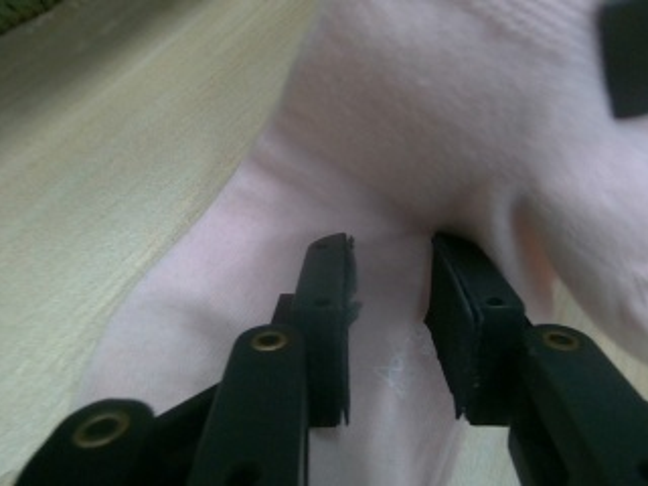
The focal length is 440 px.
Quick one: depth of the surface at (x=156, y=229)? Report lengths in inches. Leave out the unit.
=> 4.2
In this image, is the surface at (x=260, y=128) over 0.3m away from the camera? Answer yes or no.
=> No
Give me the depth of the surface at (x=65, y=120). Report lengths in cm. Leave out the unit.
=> 11.3
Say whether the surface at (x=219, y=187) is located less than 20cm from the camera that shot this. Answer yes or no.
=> Yes
